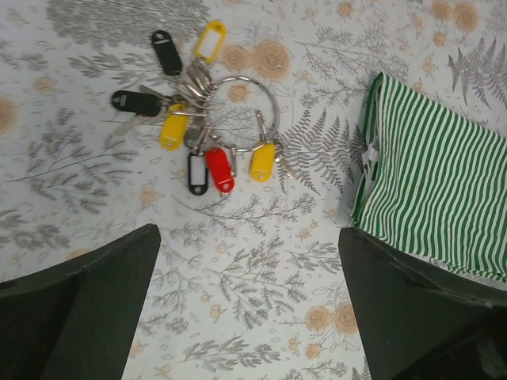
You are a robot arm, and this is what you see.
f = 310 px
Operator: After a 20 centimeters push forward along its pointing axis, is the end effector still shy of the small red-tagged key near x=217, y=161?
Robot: no
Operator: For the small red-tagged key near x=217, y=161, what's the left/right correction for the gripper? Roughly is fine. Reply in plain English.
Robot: The arm's lateral step to align the jaws with the small red-tagged key near x=217, y=161 is 4 centimeters left.
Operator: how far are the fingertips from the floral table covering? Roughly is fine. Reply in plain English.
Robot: Measured at the fingertips, my distance to the floral table covering is 21 centimeters.
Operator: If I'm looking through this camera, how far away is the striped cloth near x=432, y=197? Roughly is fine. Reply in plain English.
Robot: From the viewpoint of this photo, the striped cloth is 39 centimeters away.
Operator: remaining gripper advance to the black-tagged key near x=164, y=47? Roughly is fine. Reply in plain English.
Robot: Depth-wise, along the approach, the black-tagged key near x=164, y=47 lies in front of the fingers by 23 centimeters.
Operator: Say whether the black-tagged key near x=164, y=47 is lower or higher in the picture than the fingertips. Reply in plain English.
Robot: The black-tagged key near x=164, y=47 is higher in the picture.
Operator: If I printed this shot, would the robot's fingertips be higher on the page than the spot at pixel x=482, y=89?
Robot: No.
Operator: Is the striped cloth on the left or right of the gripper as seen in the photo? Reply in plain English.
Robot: With the gripper as reference, the striped cloth sits to the right.
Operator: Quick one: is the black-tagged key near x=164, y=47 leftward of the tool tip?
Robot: yes
